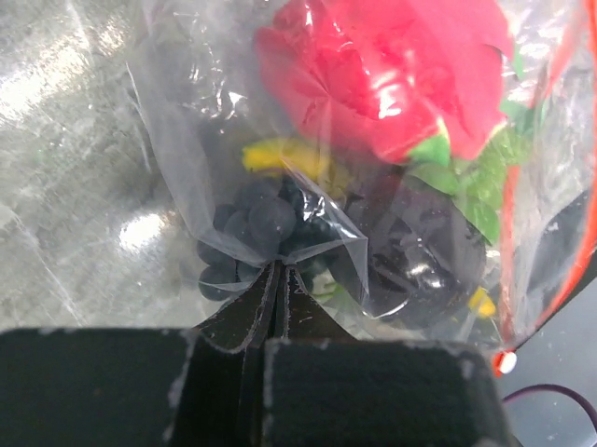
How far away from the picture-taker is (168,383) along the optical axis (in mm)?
32

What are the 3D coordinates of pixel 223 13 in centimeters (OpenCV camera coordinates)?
(-3.5, -10.1, 17.2)

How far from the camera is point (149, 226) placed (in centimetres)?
20.1

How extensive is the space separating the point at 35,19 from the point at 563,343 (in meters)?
0.566

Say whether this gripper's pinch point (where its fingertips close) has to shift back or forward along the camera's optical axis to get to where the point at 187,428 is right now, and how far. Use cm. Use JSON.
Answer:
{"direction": "back", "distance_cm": 11.2}

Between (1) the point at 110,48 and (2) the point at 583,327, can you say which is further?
(2) the point at 583,327

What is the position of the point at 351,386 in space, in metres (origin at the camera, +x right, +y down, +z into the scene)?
(0.005, 0.014, 0.031)

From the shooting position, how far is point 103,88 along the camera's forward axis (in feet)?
0.559

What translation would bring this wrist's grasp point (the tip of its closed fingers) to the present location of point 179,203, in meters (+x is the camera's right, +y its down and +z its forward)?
(-0.058, -0.030, 0.050)

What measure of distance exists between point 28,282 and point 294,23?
188 mm

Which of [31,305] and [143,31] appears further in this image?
[31,305]

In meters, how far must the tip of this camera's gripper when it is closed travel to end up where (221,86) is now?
0.099

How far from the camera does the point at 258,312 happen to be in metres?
0.091

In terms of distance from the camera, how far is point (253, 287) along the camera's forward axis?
111mm

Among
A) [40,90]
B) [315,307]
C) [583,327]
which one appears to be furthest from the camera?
[583,327]

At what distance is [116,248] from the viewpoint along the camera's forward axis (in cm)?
19.8

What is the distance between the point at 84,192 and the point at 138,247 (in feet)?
0.131

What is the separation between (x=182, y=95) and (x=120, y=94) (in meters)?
0.029

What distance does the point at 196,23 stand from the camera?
0.562 ft

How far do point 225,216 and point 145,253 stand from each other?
0.058 m

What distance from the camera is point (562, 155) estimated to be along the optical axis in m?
0.303

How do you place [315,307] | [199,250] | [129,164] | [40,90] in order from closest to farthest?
[315,307]
[40,90]
[129,164]
[199,250]

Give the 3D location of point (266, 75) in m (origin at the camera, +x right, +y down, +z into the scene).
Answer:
(-0.016, -0.075, 0.183)

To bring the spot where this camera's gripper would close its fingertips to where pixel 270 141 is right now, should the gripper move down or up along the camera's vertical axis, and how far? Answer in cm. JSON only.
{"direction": "up", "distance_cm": 6.2}

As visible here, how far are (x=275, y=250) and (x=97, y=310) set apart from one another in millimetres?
118

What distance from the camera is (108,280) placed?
20.3 centimetres
